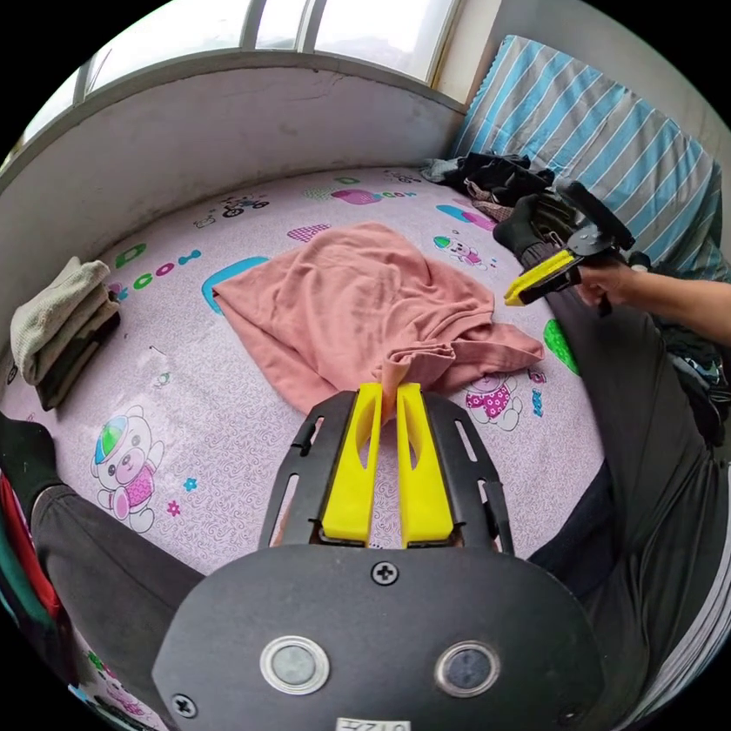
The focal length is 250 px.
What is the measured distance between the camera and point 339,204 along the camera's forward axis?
0.689 metres

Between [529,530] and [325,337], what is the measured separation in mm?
393

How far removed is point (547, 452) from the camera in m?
0.313

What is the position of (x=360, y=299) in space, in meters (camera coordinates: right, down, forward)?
(-0.008, -0.102, 0.376)

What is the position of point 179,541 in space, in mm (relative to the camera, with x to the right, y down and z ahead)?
(-223, 198, 190)

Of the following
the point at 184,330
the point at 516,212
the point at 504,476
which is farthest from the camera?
the point at 516,212

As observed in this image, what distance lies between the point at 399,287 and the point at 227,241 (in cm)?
44.2

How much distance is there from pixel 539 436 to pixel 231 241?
2.500 ft

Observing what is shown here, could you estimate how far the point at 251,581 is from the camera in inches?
1.55

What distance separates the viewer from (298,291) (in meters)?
0.383

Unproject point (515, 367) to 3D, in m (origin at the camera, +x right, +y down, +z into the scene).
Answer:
(0.259, -0.001, 0.377)

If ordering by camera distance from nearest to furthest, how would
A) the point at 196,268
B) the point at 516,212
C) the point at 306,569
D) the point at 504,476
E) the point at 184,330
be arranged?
the point at 306,569 < the point at 504,476 < the point at 184,330 < the point at 196,268 < the point at 516,212

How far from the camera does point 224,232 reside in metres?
0.538

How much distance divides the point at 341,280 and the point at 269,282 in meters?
0.129

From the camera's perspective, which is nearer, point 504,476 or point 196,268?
point 504,476

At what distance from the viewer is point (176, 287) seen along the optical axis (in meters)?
0.408

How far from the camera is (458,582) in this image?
0.128ft

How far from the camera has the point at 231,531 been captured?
21.2cm

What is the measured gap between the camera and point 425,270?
0.451 meters

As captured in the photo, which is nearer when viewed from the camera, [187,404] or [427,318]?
[187,404]

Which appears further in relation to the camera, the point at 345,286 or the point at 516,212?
the point at 516,212

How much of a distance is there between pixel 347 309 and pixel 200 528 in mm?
349

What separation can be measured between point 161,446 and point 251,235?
20.25 inches
